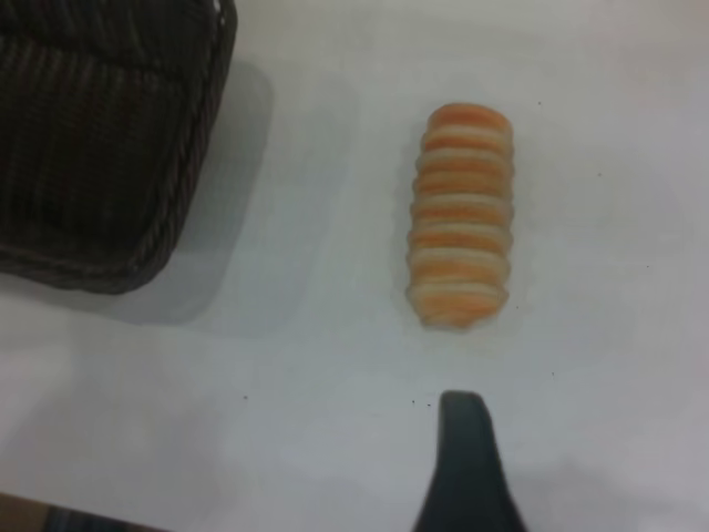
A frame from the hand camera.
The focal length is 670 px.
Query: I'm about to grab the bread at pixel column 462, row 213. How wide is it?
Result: 62 millimetres
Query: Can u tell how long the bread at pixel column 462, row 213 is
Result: 141 millimetres
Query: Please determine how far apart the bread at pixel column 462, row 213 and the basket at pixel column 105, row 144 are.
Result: 257 millimetres
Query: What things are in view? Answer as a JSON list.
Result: ["dark woven basket", "ridged bread", "white table", "dark gripper finger"]
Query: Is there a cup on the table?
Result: No, there's no cup.
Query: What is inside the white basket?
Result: The basket is dark brown, not white, and nothing can be seen in the visible part of it.
